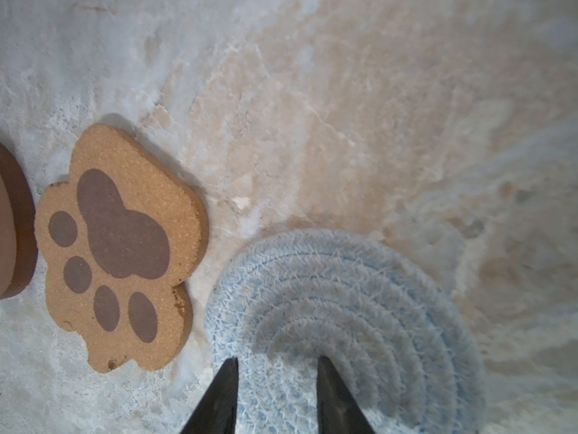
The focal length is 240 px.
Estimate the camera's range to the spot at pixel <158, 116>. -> The depth is 126mm.
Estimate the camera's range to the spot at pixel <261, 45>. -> The depth is 105mm.
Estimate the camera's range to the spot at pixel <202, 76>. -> The depth is 116mm.
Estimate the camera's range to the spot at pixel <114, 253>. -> The depth is 131mm.
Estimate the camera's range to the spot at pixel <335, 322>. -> The depth is 99mm.
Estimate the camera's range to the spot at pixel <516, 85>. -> The depth is 83mm.
